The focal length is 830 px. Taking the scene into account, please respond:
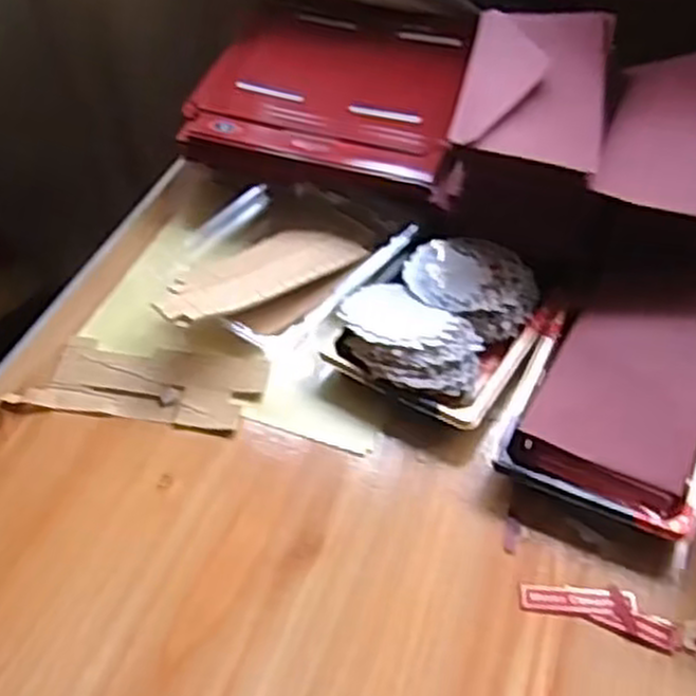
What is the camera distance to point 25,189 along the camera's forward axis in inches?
45.71

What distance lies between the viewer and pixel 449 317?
0.550 metres

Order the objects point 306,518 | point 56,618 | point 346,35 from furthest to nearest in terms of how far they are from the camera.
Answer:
point 346,35, point 306,518, point 56,618

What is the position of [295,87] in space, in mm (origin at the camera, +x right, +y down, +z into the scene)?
(-46, -217, 697)

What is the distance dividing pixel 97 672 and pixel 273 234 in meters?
0.345

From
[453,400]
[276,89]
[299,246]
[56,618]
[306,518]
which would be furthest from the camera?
[276,89]

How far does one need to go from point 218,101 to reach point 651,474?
0.434 m

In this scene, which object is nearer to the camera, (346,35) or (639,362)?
(639,362)

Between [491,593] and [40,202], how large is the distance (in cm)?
94.8

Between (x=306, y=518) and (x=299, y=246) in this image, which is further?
(x=299, y=246)

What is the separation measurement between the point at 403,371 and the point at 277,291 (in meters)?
0.111

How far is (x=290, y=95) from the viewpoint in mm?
683

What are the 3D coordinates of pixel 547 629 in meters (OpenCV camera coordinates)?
(0.102, 0.147, 0.436)

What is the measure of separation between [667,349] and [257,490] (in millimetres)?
270

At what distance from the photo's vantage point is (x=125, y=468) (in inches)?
19.55

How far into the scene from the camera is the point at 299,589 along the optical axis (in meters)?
0.445

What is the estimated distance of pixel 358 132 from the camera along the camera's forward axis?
0.663m

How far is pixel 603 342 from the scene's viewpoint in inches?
21.37

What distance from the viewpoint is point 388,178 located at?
2.060 ft

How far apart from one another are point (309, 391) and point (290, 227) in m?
0.158

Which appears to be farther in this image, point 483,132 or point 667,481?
point 483,132

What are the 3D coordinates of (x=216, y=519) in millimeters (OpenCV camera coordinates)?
(-77, 99, 472)

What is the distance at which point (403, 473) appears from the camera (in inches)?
19.78
